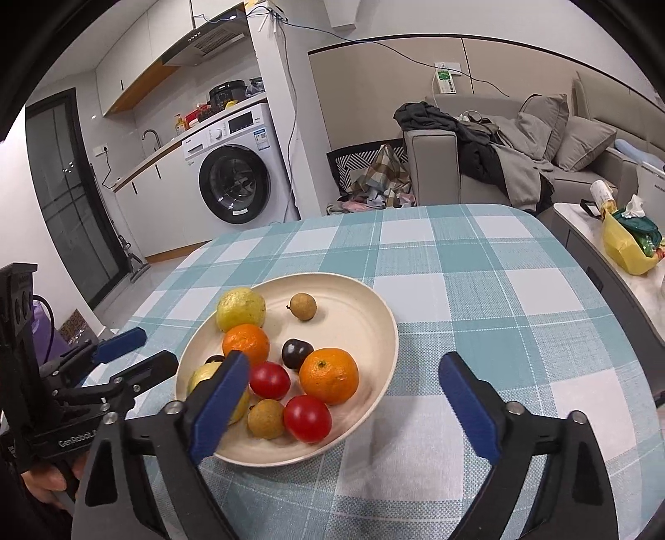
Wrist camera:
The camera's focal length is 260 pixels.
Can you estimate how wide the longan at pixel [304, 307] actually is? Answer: About 2.8 cm, judging by the image.
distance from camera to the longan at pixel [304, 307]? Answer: Around 23.6 cm.
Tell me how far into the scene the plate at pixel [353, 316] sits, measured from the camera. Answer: Around 23.7 cm.
